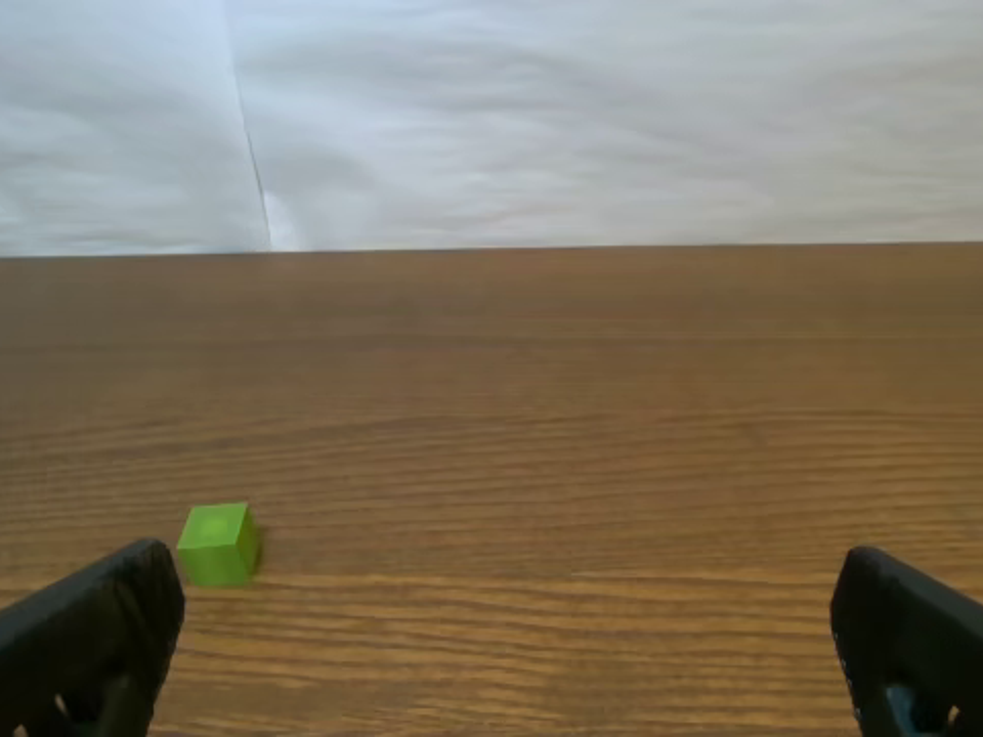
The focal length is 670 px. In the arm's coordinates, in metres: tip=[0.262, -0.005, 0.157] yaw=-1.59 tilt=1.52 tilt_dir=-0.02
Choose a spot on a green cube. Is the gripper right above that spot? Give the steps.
Green cube: at (222, 535)
Where the gripper would land: below the image
Offset right in the image: about -0.132 m
Offset up in the image: about 0.148 m
Image right, in the arm's axes = (cos(yaw), sin(yaw)) = (cos(-1.59), sin(-1.59)) = (-0.019, -1.000)
Image up, in the arm's axes = (-sin(yaw), cos(yaw)) = (1.000, -0.019)
Move = offset right * image right + offset up * image up = -0.132 * (-0.019, -1.000) + 0.148 * (1.000, -0.019) = (0.151, 0.129) m
Goal = tip + move = (0.262, -0.005) + (0.151, 0.129) = (0.413, 0.124) m
Distance to move = sqrt(0.151^2 + 0.129^2) = 0.199 m
Lined up (within 0.02 m)? 0.199 >= 0.02, so no
